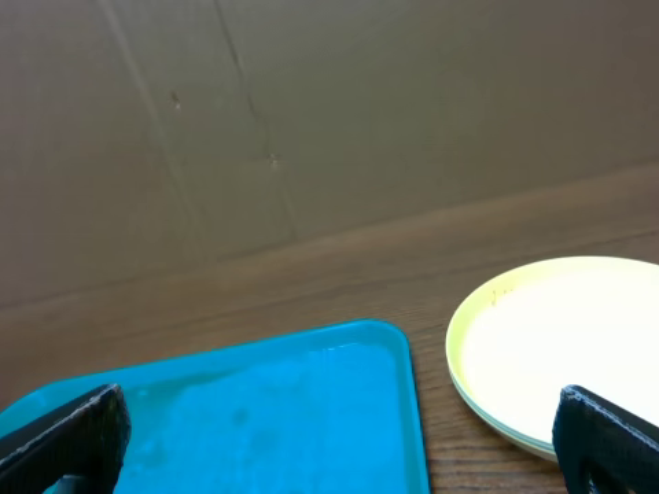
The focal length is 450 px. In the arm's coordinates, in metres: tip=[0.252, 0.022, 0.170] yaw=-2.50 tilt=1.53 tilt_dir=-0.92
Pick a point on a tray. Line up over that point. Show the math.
Tray: at (247, 410)
Spot straight below the gripper: below the picture
Error right in the picture ≈ -0.131 m
Error up in the picture ≈ 0.193 m
Picture right, in the arm's axes = (cos(yaw), sin(yaw)) = (cos(-2.50), sin(-2.50)) = (-0.801, -0.598)
Picture up, in the arm's axes = (-sin(yaw), cos(yaw)) = (0.598, -0.801)
Move = error right × picture right + error up × picture up = -0.131 × (-0.801, -0.598) + 0.193 × (0.598, -0.801) = (0.220, -0.076) m
Target = tip + move = (0.252, 0.022) + (0.220, -0.076) = (0.472, -0.054) m
Distance to move = √(0.220² + (-0.076)²) = 0.233 m
Lined up before the move (within 0.02 m)? 0.233 ≥ 0.02, so no
